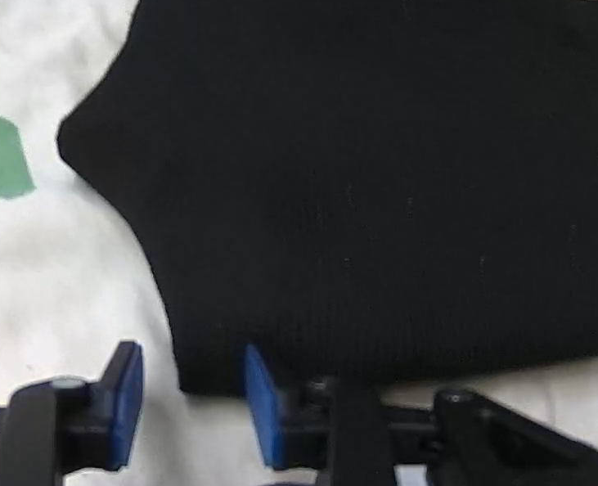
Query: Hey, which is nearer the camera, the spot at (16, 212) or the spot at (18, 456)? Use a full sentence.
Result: Of the spot at (16, 212) and the spot at (18, 456), the one in front from the camera's view is the spot at (18, 456).
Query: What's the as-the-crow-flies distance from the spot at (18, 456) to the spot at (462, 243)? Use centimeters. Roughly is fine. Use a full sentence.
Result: The estimated distance from the spot at (462, 243) to the spot at (18, 456) is 17 centimetres.
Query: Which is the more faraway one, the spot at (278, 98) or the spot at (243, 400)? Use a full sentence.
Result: Comparing how far the spot at (278, 98) and the spot at (243, 400) are from the camera, the farther is the spot at (278, 98).
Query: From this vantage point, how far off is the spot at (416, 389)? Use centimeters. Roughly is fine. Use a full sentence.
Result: Seen from the camera, the spot at (416, 389) lies at a depth of 19 centimetres.
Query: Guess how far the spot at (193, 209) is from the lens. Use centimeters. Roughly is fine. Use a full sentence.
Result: The z-distance from the camera to the spot at (193, 209) is 19 centimetres.
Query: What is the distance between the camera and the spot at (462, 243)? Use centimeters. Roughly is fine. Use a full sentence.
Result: The spot at (462, 243) appears at a camera distance of 21 centimetres.
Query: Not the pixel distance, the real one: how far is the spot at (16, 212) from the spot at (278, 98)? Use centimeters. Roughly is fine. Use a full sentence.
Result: The Euclidean distance from the spot at (16, 212) to the spot at (278, 98) measures 11 centimetres.
